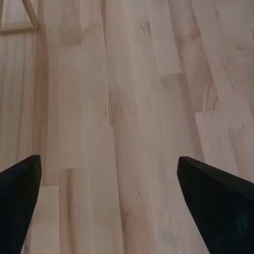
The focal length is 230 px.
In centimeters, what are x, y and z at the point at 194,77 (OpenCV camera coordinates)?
(12.0, -8.9, 43.1)

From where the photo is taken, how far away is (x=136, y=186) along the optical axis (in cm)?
35.7

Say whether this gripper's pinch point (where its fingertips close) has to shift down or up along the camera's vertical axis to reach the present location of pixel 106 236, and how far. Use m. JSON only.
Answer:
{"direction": "down", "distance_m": 0.140}

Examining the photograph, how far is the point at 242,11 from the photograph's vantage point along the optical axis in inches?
19.34

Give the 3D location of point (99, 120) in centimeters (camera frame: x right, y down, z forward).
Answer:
(-4.9, -1.0, 39.1)

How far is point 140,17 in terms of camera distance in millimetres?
475

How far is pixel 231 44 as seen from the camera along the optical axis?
461 millimetres

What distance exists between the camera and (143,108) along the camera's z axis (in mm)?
404

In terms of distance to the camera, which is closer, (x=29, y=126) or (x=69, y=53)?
(x=29, y=126)

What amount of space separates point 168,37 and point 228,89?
0.490 feet

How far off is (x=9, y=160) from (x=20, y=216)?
323 millimetres

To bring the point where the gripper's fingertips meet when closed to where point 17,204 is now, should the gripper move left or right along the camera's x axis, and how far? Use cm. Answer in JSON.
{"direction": "left", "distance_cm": 3.2}

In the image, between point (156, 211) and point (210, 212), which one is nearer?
point (210, 212)

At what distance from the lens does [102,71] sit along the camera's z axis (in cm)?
42.5

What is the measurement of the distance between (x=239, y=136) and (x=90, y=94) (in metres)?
0.256

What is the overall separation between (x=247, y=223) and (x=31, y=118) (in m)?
0.376

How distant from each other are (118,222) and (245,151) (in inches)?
9.08

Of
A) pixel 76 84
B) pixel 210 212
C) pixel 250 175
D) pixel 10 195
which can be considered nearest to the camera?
pixel 10 195

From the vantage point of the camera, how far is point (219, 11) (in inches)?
19.25

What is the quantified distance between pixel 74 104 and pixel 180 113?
0.183m

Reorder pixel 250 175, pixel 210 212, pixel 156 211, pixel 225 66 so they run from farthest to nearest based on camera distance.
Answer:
pixel 225 66, pixel 250 175, pixel 156 211, pixel 210 212

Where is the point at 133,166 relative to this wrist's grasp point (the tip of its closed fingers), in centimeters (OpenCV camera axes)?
(1.4, 4.3, 25.8)

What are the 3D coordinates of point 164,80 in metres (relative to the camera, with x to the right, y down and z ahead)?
(0.065, -0.083, 0.426)

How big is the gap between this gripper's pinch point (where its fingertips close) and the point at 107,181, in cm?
25.7

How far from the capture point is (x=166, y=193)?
358 millimetres

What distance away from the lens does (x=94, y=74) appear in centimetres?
42.2

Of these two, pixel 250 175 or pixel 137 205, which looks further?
pixel 250 175
